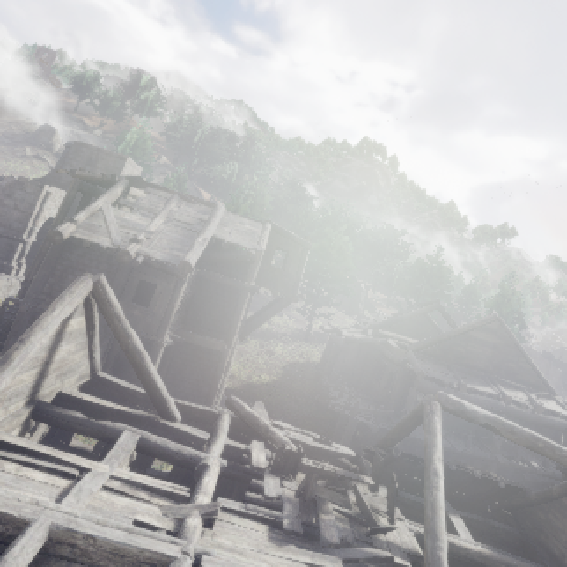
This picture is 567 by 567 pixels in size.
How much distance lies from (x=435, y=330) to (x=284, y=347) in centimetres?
1149

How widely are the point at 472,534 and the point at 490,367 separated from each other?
45.0 ft

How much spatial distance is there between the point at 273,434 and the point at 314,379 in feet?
66.0

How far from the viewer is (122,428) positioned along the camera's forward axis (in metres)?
15.2

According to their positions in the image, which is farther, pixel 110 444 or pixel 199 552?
pixel 110 444

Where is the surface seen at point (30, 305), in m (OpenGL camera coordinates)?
(-9.05, -0.54, -23.32)

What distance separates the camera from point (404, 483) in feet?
63.2

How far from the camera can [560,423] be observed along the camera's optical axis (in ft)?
88.6

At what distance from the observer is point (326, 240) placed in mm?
46630

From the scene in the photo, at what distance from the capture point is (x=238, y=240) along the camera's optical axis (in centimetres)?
2630

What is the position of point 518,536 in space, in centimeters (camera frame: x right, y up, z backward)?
(689, -715, -1674)

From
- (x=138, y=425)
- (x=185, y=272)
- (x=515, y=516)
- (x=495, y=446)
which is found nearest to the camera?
(x=138, y=425)

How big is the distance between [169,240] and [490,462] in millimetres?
17525

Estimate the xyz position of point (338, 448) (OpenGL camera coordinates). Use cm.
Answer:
(202, -522, -1961)

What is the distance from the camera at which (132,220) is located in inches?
993

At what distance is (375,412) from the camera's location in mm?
27917

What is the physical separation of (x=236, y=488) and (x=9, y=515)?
9.96 m

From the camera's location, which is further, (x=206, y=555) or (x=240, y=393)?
(x=240, y=393)

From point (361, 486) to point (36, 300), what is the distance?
46.7 ft

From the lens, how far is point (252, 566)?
36.2 ft

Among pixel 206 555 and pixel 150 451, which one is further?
pixel 150 451

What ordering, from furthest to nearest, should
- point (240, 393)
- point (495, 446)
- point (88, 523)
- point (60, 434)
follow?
1. point (240, 393)
2. point (495, 446)
3. point (60, 434)
4. point (88, 523)

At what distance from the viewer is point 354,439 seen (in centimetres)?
3137
